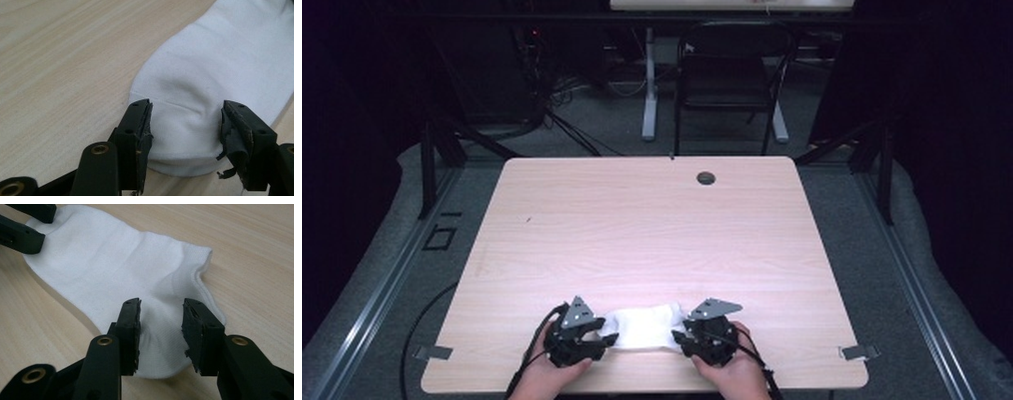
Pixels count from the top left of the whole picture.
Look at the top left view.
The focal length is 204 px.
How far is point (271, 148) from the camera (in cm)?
7.2
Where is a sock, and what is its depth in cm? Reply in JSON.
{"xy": [233, 55], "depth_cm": 14.3}
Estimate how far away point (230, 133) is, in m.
0.085
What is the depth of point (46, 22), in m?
0.145
